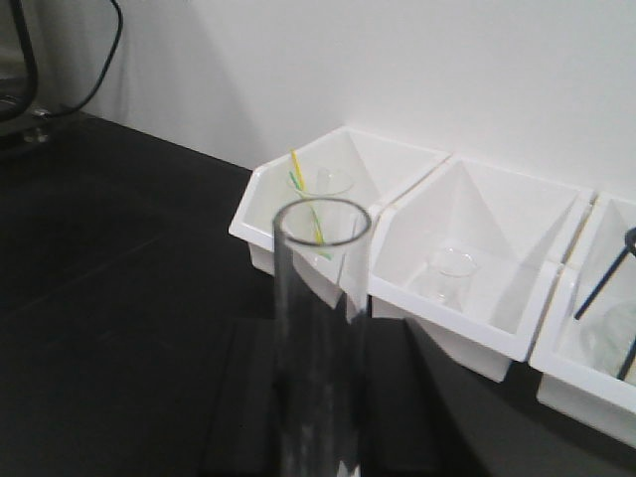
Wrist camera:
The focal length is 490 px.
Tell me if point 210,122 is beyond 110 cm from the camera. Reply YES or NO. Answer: NO
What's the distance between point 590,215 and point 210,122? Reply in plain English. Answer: Around 58.6 cm.
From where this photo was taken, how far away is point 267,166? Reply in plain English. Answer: Roughly 55.0 cm from the viewpoint.
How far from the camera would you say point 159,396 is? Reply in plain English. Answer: About 43.3 cm from the camera.
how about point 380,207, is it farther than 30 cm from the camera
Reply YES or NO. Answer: YES
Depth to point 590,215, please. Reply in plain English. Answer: Roughly 50.0 cm from the viewpoint.
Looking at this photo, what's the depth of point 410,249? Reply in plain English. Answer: Somewhere near 51.2 cm.
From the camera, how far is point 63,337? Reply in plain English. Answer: Looks like 49.0 cm.
